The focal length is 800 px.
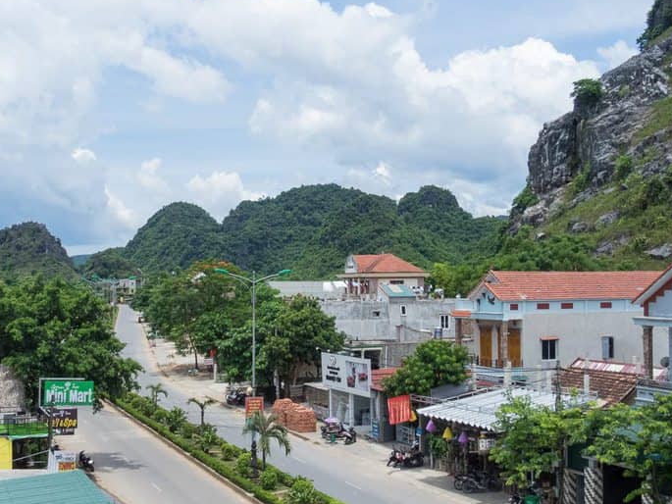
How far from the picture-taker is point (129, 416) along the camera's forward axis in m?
43.0

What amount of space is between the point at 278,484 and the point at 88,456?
9580mm

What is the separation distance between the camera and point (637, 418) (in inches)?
844

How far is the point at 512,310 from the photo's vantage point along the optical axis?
3270 cm

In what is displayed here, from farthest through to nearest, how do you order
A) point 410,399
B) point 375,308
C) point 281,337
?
1. point 375,308
2. point 281,337
3. point 410,399

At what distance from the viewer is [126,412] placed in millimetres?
43815

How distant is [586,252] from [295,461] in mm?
43118

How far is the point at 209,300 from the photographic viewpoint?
60.9m

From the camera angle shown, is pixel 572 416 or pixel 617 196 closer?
pixel 572 416

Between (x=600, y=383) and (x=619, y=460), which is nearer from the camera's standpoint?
(x=619, y=460)

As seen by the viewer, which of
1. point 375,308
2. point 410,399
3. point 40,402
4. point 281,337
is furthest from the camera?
point 375,308

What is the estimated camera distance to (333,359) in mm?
38838

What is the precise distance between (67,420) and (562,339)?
64.9 ft

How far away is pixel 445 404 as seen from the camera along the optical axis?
29.5 m

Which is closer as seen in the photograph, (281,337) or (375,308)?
(281,337)

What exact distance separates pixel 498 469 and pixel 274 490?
306 inches

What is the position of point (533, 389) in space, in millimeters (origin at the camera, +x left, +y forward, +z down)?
(-7170, 29910, 5045)

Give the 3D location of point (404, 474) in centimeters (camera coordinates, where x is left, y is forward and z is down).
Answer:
(-253, 3014, 830)

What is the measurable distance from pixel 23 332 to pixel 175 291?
108 feet

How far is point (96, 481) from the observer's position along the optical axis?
28.2m

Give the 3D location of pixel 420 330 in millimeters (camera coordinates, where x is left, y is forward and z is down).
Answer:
(-4837, 46824, 4578)

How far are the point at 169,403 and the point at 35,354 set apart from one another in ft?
69.0

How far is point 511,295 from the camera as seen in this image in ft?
107
